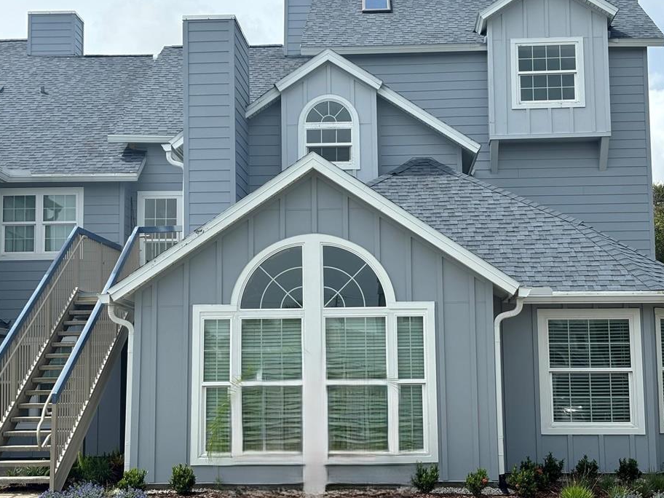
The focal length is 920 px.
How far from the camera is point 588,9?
60.2 feet

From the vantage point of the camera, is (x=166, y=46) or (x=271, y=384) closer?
(x=271, y=384)

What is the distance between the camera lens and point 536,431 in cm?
1300

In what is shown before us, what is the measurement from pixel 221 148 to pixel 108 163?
3.43m

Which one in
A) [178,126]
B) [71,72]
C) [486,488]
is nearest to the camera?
[486,488]

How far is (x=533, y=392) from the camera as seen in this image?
13.1 m

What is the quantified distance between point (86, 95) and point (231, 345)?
35.5ft

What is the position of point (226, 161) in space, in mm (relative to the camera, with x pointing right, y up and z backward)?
(-1799, 1490, -15624)

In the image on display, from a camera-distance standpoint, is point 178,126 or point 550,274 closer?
point 550,274

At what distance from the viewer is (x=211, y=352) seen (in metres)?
12.1

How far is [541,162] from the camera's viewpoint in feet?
61.3

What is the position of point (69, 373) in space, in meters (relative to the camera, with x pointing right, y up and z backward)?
(-3.51, -1.66, -12.33)

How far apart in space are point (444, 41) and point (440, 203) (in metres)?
5.52

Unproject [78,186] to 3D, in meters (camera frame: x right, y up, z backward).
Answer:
(-4.96, 1.24, -18.07)

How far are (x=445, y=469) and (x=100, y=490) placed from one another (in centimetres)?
431

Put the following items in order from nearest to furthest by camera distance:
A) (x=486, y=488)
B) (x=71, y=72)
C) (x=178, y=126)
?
(x=486, y=488) → (x=178, y=126) → (x=71, y=72)

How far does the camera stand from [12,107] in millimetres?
20419

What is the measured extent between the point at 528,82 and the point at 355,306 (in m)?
8.29

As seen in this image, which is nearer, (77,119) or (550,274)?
(550,274)

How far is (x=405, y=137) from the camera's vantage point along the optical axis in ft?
55.8

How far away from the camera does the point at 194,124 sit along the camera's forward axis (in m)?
15.6

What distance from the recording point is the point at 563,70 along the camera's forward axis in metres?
18.3

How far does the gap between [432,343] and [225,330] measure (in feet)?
8.90
